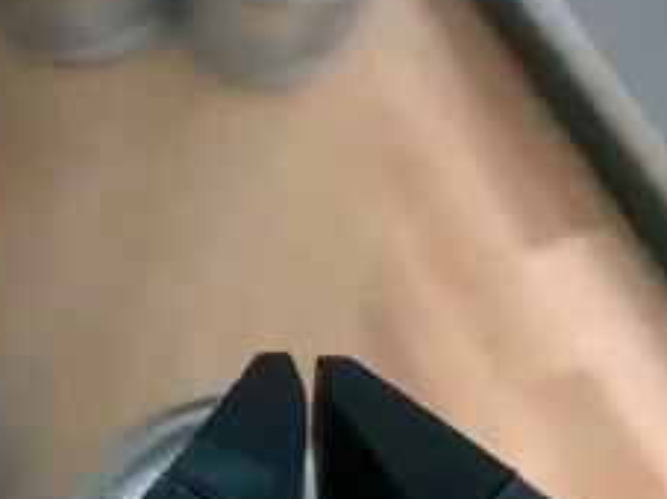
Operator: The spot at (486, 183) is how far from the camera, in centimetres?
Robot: 47.0 centimetres.
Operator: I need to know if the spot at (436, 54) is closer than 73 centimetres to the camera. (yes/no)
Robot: Yes.
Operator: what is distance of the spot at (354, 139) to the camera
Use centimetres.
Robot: 29.5 centimetres.
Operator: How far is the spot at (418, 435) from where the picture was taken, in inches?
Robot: 3.3 inches.
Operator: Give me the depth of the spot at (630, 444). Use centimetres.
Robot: 42.9 centimetres.
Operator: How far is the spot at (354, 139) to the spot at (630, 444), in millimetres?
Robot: 216 millimetres.
